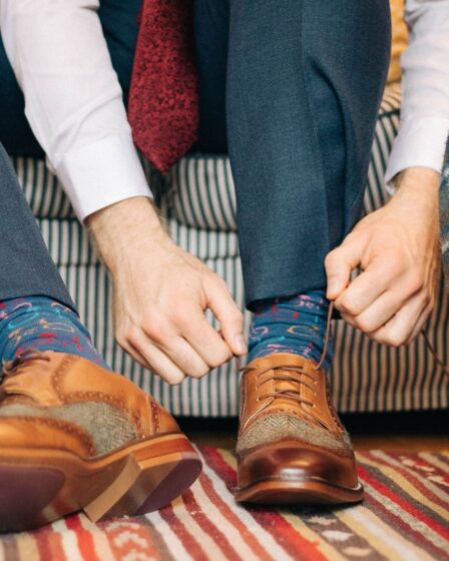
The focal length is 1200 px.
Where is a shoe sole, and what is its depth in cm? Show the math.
Position in the image: (298, 493)
Opposite edges: (235, 492), (363, 494)
Apparent span = sqrt((363 - 235)^2 + (494 - 492)^2) = 128 px
Real span: about 11.2 cm
Depth = focal length * real span / apparent span = 1200 * 11.2 / 128 = 105.0 cm
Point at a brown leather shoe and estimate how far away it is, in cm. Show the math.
Position in the image: (292, 437)
Opposite edges: (268, 357), (312, 503)
Apparent span = sqrt((312 - 268)^2 + (503 - 357)^2) = 152 px
Real span: about 13.8 cm
Depth = focal length * real span / apparent span = 1200 * 13.8 / 152 = 108.9 cm
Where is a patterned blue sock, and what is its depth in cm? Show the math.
Position in the image: (291, 327)
Opposite edges: (250, 333), (326, 322)
Apparent span = sqrt((326 - 250)^2 + (333 - 322)^2) = 77 px
Real span: about 7.5 cm
Depth = focal length * real span / apparent span = 1200 * 7.5 / 77 = 116.9 cm
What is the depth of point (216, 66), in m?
1.336
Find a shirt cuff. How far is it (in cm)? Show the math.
Position in the image: (102, 175)
Opposite edges: (64, 187), (140, 163)
Apparent span = sqrt((140 - 64)^2 + (187 - 163)^2) = 80 px
Real span: about 8.3 cm
Depth = focal length * real span / apparent span = 1200 * 8.3 / 80 = 124.5 cm
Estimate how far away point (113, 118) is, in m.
1.272
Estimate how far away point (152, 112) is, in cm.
132.0
